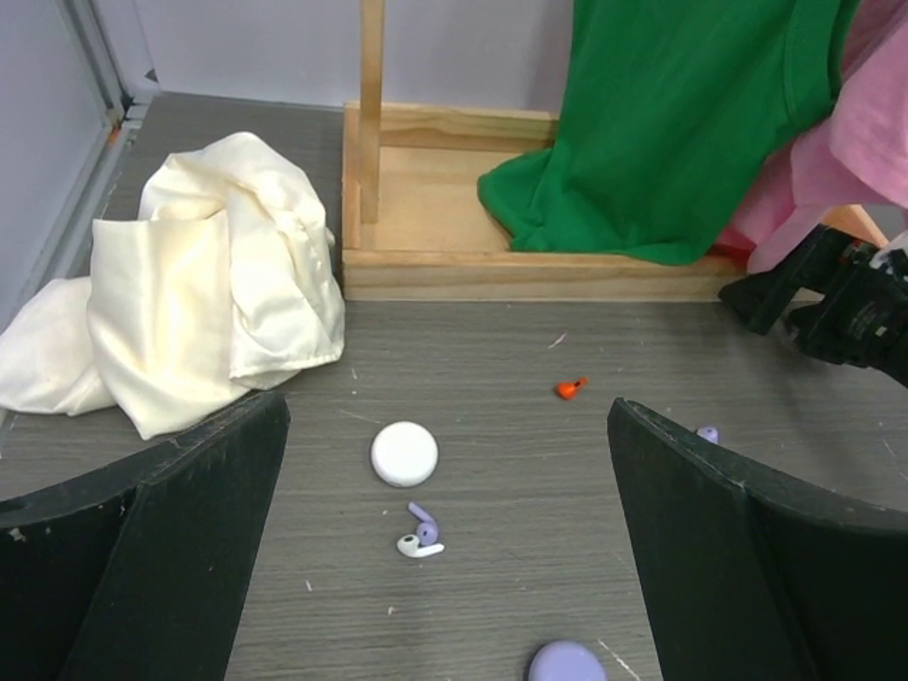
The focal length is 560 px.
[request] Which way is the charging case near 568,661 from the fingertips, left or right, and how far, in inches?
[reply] 2.9 in right
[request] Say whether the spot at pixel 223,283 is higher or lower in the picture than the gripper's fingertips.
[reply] Higher
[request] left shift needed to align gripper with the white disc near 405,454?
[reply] Yes
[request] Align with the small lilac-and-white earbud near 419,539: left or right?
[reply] Left
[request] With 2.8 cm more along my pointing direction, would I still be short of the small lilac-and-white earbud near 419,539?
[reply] Yes
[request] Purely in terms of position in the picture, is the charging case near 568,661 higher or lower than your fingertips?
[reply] Lower
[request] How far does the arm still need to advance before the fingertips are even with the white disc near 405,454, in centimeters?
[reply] 11.4 cm
